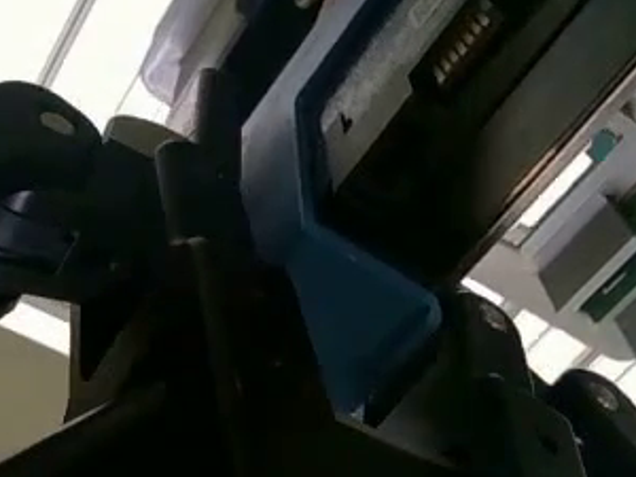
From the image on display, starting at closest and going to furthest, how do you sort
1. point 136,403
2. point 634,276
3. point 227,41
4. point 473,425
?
1. point 136,403
2. point 473,425
3. point 227,41
4. point 634,276

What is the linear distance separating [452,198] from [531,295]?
19.1cm

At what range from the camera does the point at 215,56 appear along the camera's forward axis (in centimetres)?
21.1

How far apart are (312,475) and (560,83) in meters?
0.055

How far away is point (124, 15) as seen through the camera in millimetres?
240

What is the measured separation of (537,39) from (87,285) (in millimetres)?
65

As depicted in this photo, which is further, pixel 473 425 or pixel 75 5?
pixel 75 5

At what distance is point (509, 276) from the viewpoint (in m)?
0.286

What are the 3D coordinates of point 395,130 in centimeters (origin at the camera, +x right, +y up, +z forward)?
(1.0, 1.4, 10.8)

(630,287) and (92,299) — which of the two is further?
(630,287)

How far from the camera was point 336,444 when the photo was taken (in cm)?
8.0

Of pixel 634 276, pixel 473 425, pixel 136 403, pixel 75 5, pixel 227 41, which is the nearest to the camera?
pixel 136 403

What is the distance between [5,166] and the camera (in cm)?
9.7

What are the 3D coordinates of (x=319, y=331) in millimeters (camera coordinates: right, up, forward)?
(0, -12, 113)

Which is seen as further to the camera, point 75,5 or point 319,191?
point 75,5

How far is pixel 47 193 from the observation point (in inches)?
4.11

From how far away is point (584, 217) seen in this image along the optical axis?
0.899 feet

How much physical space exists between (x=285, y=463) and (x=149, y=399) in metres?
0.015

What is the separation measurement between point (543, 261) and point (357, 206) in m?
0.184

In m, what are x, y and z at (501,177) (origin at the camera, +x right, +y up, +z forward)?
(0.023, 0.008, 0.107)

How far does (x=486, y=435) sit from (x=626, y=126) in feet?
0.585

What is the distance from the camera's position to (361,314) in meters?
0.112

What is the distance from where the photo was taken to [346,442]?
81 mm
